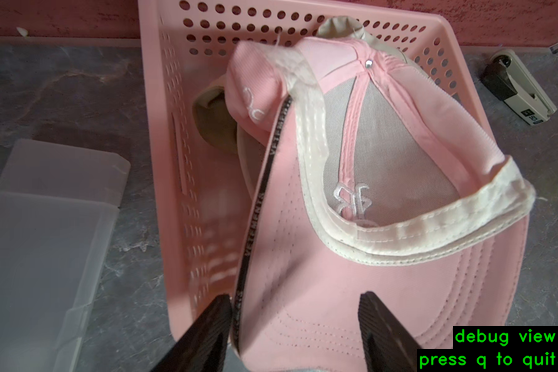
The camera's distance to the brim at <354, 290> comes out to 13.6 centimeters.
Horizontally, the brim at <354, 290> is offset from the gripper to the right.
